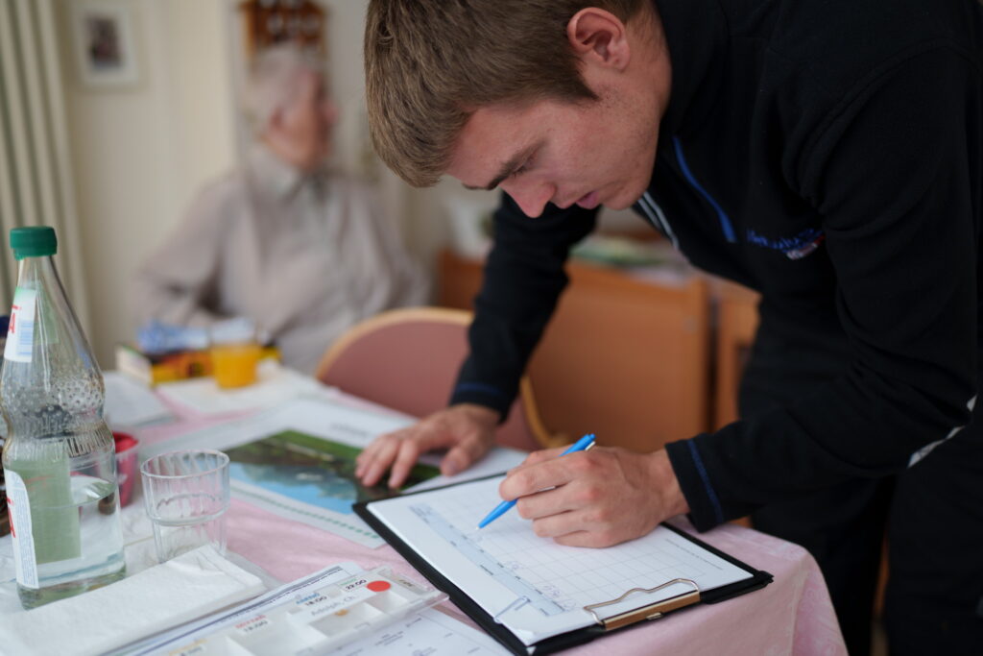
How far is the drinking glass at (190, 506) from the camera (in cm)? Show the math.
Endpoints: (174, 451), (173, 558)
Real size ~ 9.9 cm
Size in the image = sqrt((174 - 173)**2 + (558 - 451)**2) = 107 px
Focal length ~ 860 px
Depth = focal length * real size / size in the image = 860 * 9.9 / 107 = 79.6 cm
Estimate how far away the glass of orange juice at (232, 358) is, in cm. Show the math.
Endpoints: (235, 318), (235, 388)
Real size ~ 11.5 cm
Size in the image = 388 - 318 = 70 px
Depth = focal length * real size / size in the image = 860 * 11.5 / 70 = 141.3 cm
